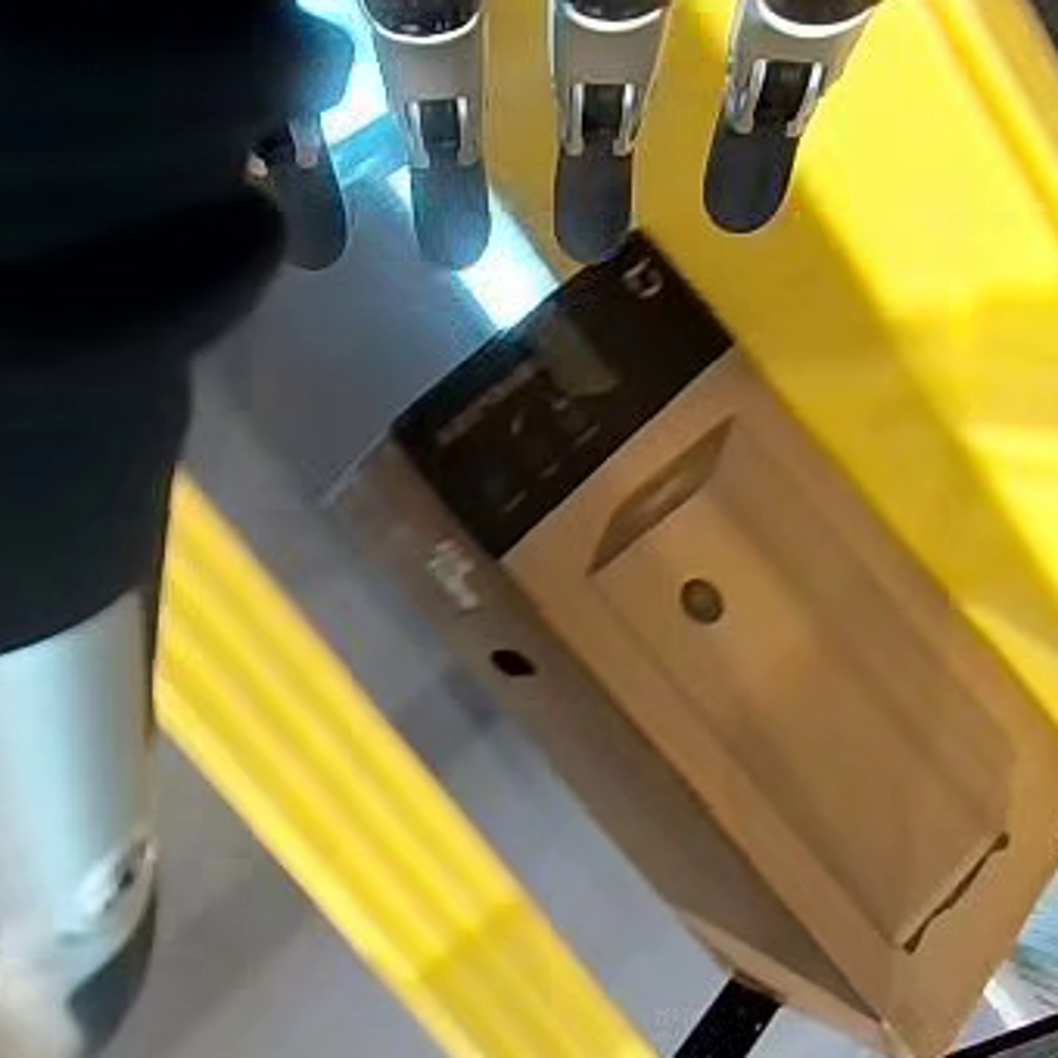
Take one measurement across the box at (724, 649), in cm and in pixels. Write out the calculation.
Physical size ≈ 59.1 cm
Endpoints: (474, 357), (996, 967)
Size in pixels = √((996 − 474)² + (967 − 357)²) = 803 px
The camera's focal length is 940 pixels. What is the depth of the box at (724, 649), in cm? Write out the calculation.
Distance from the camera = focal length × physical size ÷ size in pixels = 940 × 59.1 ÷ 803 = 69.2 cm
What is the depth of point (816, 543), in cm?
71.1
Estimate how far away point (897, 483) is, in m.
0.671
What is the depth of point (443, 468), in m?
0.638
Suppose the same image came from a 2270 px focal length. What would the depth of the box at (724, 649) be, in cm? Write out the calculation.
Distance from the camera = focal length × physical size ÷ size in pixels = 2270 × 59.1 ÷ 803 = 167.1 cm
